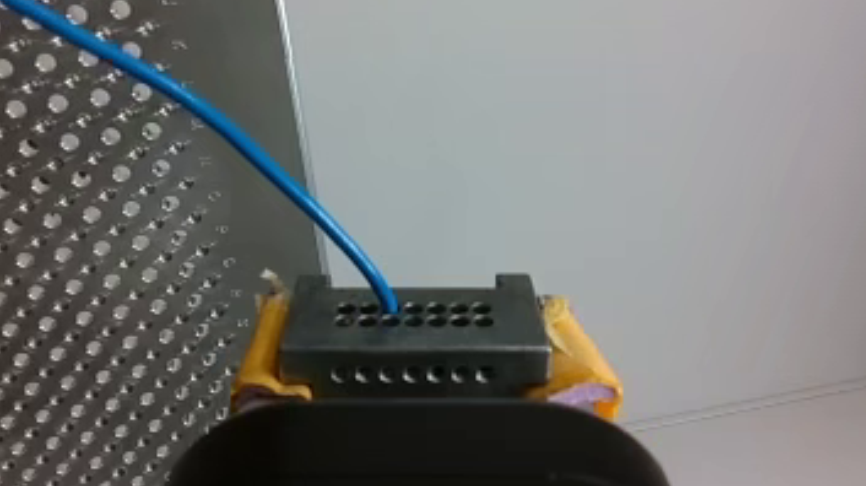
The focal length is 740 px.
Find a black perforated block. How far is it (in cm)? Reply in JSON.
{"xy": [418, 327], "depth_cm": 11.6}
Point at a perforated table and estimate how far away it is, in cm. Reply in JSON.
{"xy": [25, 271], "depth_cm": 39.5}
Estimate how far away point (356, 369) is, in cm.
11.2
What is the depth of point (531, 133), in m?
1.083
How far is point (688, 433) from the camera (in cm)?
133.9
